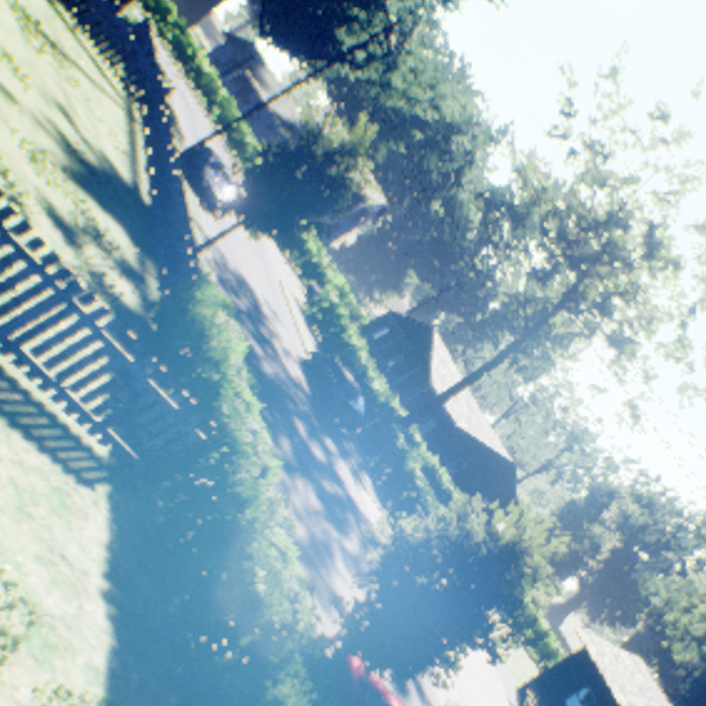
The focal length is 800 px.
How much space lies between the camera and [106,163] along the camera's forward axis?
25689 mm

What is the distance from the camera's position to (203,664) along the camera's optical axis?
10.3 m

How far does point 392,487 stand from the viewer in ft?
121

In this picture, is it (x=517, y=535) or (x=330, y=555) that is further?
(x=330, y=555)

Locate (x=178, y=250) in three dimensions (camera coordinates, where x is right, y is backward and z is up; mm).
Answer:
(-4580, -23670, 2608)

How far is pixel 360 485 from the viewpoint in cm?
3299

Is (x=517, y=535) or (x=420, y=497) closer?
(x=517, y=535)

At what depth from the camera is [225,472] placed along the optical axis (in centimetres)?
1326

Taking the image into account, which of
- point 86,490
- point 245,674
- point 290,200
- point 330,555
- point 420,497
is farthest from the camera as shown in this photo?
point 420,497

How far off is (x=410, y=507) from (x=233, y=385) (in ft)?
68.7

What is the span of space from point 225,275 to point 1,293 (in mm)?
21754

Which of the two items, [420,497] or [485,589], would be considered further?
[420,497]

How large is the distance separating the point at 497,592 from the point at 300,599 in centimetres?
360

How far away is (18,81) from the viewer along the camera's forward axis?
22277 millimetres

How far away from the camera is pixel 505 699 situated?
3475 centimetres

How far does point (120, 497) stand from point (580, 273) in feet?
106

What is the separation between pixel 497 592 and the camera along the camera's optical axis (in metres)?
13.0

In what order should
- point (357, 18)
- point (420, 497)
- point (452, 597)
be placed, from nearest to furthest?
point (452, 597) → point (420, 497) → point (357, 18)

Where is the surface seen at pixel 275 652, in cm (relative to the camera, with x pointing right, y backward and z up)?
(-94, -995, -382)

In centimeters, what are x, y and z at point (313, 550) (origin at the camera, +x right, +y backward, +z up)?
(-94, -2059, -519)

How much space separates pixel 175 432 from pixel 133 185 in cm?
1599

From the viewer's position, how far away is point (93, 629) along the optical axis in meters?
9.77

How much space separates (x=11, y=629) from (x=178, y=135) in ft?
127
